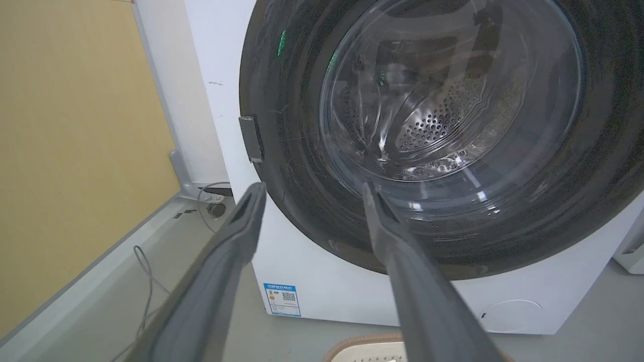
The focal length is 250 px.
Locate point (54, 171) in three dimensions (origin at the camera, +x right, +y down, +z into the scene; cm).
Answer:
(-67.4, -1.0, 59.3)

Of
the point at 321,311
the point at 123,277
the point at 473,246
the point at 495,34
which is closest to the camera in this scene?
the point at 495,34

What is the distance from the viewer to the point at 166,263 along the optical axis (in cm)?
77.5

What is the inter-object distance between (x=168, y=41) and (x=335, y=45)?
78.5cm

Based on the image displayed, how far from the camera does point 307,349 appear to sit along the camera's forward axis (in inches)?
20.03

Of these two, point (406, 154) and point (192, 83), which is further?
point (192, 83)

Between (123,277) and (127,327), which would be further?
(123,277)

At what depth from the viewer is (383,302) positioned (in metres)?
0.47

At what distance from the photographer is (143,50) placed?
2.626ft

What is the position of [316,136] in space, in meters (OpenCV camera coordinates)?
(-0.004, -0.055, 0.347)

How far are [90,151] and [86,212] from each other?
0.578ft

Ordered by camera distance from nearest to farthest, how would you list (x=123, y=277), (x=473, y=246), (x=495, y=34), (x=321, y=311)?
(x=495, y=34), (x=473, y=246), (x=321, y=311), (x=123, y=277)

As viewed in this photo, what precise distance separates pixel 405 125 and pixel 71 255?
2.932 feet

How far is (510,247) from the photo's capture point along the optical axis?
331 millimetres

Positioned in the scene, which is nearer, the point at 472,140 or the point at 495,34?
the point at 495,34

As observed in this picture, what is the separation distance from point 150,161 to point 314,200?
0.79m

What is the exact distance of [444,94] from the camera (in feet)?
1.08

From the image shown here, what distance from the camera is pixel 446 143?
0.36m

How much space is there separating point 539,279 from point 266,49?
545 millimetres

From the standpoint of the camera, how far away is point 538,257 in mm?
322

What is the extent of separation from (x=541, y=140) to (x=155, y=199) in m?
1.07

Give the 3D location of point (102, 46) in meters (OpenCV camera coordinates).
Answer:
(-0.626, -0.375, 0.678)

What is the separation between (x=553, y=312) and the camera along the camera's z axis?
42.8 centimetres
